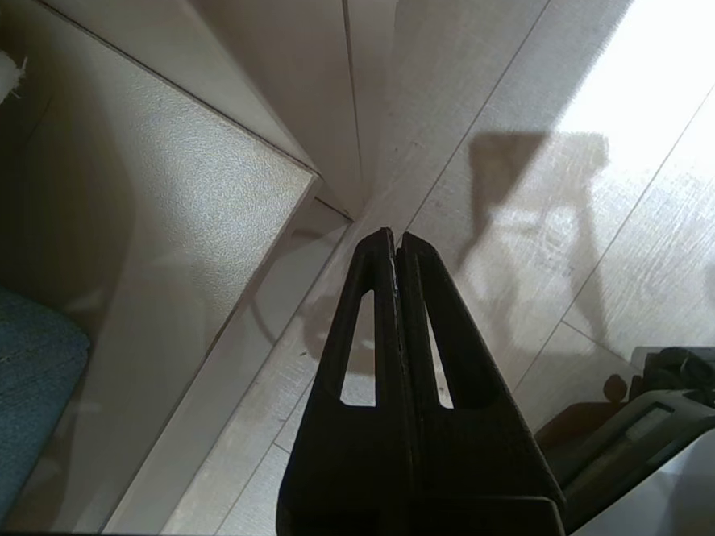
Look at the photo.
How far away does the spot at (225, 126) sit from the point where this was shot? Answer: The spot at (225, 126) sits about 14.2 centimetres away.
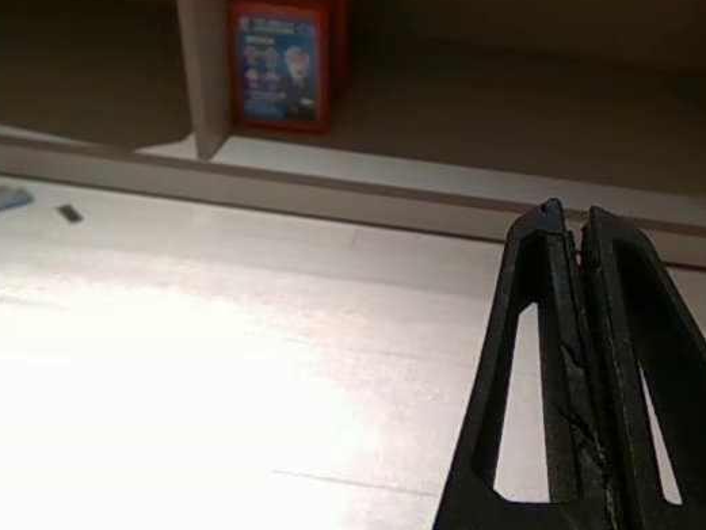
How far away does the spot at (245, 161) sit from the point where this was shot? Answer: The spot at (245, 161) sits about 127.2 centimetres away.
